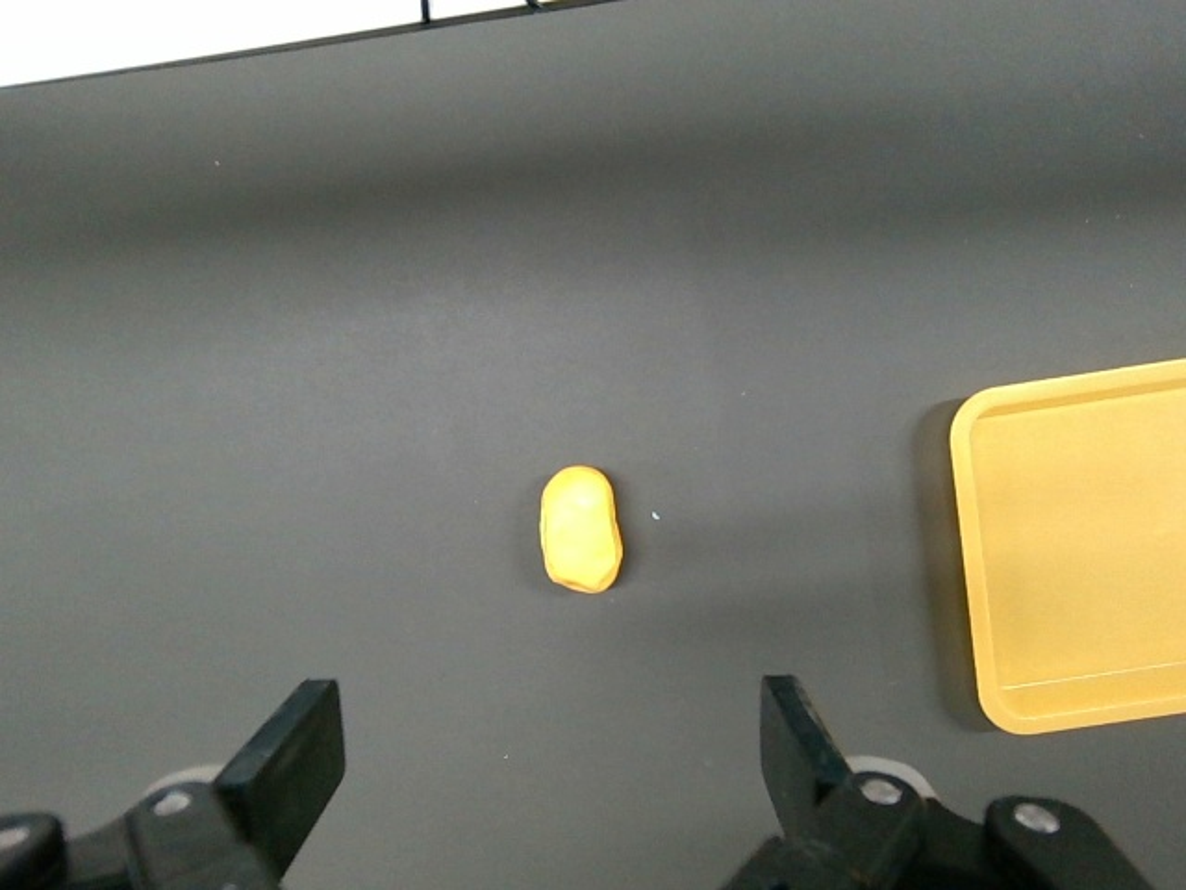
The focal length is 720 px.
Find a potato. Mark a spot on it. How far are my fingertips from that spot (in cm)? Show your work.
Where the fingertips would meet: at (553, 724), depth: about 16.4 cm
Potato: at (580, 529), depth: about 50.7 cm
Forward = object depth - fingertip depth = 50.7 - 16.4 = 34.3 cm
Right of the fingertips: about -0.2 cm
Down from the fingertips: about -0.9 cm
Straight-line distance = sqrt(forward^2 + right^2 + down^2) = sqrt(34.3^2 + (-0.2)^2 + (-0.9)^2) = 34.3 cm
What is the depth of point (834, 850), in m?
0.088
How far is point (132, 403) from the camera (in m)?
0.555
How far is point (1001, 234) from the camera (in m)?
0.541
